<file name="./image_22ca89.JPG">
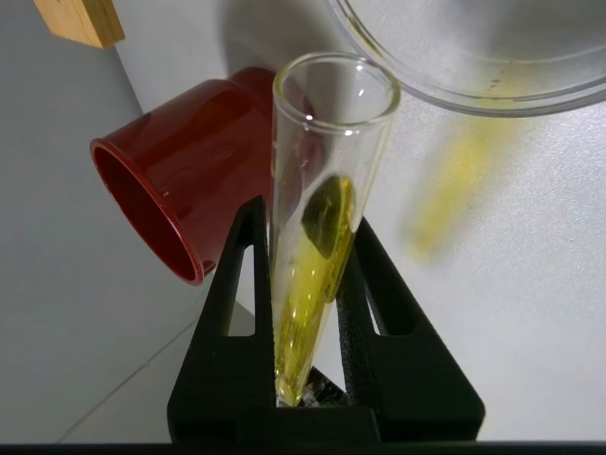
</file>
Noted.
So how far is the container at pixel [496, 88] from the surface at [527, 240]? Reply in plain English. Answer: Around 8.4 centimeters.
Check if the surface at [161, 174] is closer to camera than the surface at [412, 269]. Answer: yes
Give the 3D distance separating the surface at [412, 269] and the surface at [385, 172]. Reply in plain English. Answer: Roughly 6.0 centimeters.
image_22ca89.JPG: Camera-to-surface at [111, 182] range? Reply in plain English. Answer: Roughly 20.8 centimeters from the viewpoint.
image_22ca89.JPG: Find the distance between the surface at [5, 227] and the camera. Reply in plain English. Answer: The depth is 31.9 centimeters.
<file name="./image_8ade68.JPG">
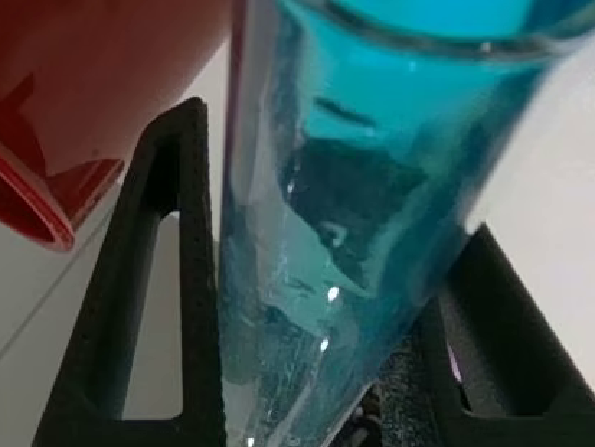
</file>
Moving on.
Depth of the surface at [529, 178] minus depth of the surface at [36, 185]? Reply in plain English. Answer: The surface at [529, 178] sits 9.3 centimeters further back.
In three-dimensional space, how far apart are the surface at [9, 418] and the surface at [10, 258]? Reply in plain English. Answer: About 12.8 centimeters.
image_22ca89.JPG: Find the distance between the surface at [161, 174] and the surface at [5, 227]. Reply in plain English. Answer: My estimate is 25.5 centimeters.
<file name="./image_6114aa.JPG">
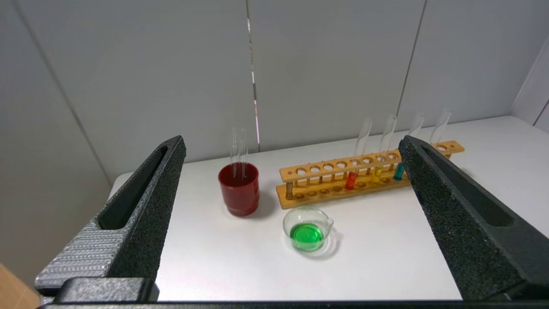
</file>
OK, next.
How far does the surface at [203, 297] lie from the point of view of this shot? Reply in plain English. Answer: The depth is 45.0 centimeters.
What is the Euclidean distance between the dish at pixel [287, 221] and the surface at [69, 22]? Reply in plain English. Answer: Approximately 56.6 centimeters.
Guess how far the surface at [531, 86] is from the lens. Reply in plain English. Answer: I'd estimate 77.1 centimeters.
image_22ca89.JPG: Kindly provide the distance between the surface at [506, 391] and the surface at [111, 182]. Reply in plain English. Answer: Somewhere around 24.0 centimeters.
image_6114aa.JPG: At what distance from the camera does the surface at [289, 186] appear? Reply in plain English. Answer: The camera is 58.8 centimeters from the surface at [289, 186].
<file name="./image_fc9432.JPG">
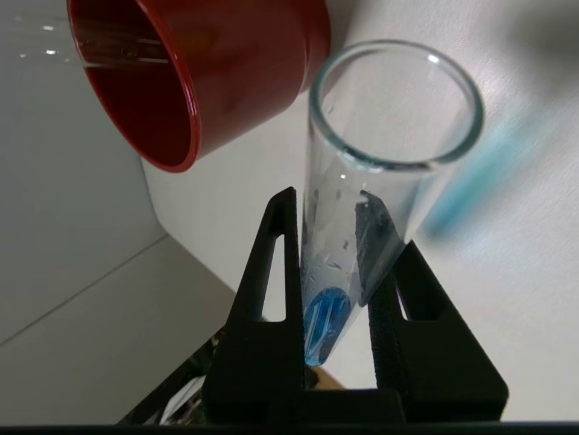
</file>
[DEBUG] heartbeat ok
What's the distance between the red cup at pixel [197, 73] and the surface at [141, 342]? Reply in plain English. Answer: It comes to 62.4 centimeters.
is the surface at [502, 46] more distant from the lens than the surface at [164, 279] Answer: no
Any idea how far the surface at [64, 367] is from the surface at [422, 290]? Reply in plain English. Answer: The distance is about 59.5 centimeters.
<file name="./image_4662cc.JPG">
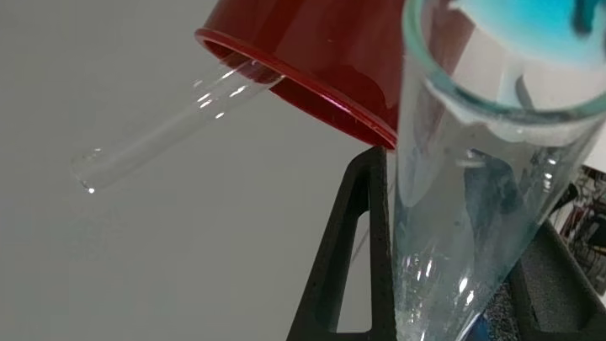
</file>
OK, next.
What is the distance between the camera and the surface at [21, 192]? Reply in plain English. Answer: It's 35.1 centimeters away.
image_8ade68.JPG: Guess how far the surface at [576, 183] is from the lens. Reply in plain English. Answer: 23.6 centimeters or so.
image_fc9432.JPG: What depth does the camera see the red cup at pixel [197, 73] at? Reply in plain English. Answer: The red cup at pixel [197, 73] sits about 13.4 centimeters away.
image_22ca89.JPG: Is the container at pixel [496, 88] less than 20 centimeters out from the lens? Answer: yes
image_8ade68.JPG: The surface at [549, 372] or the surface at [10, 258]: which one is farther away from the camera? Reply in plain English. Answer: The more distant is the surface at [10, 258].
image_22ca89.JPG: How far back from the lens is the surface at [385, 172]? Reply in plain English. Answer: 19.3 centimeters.
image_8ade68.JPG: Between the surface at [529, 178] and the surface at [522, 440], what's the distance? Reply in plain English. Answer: It's about 17.6 centimeters.
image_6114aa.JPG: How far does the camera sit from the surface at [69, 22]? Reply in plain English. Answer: 51.8 centimeters, roughly.
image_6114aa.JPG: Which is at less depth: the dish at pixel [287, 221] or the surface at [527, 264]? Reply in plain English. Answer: The surface at [527, 264] is the nearer one.
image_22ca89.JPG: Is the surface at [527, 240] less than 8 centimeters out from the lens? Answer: no
